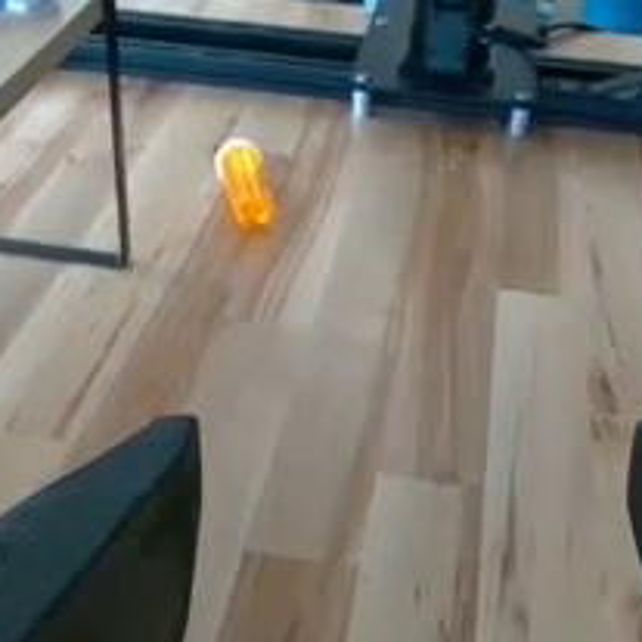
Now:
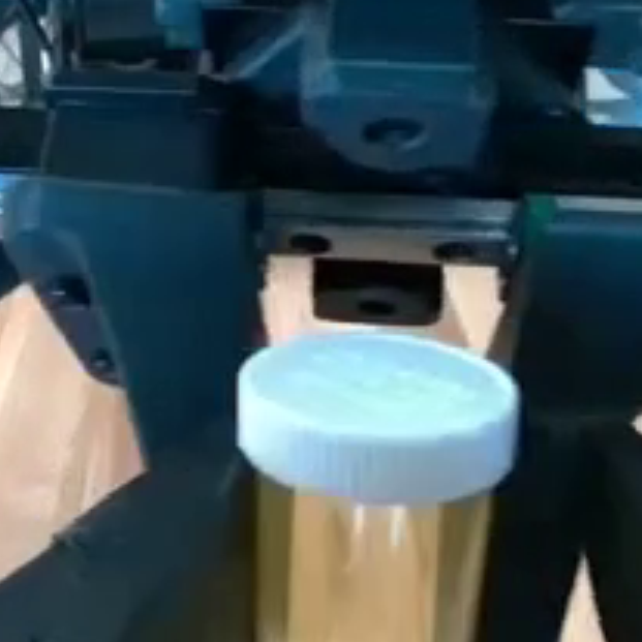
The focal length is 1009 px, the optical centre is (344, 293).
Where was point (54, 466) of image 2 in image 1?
[382, 302]
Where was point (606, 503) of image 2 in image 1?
on the gripper
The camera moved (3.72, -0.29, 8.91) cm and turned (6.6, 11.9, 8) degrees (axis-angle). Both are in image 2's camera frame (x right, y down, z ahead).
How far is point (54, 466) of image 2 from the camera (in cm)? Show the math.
In image 1: (382, 302)
Lens distortion: small
Without the rotation = (382, 302) rotated by (-6.6, -11.9, -8) degrees = (180, 429)
Disparity in x = 180 - 54 = 126 px
Pixels from centre = 180 - 344 = -164 px
Depth = (focal length * move right - pixels from centre * move ahead) / disparity = (1009 * 3.72 - (-164) * 8.91) / 126 = (3753.48 - (-1461.24)) / 126 = 5214.72 / 126 = 41.4 cm
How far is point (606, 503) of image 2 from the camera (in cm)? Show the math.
In image 1: it moves with the camera, so can't triangulate
Depth ~ 9.6 cm
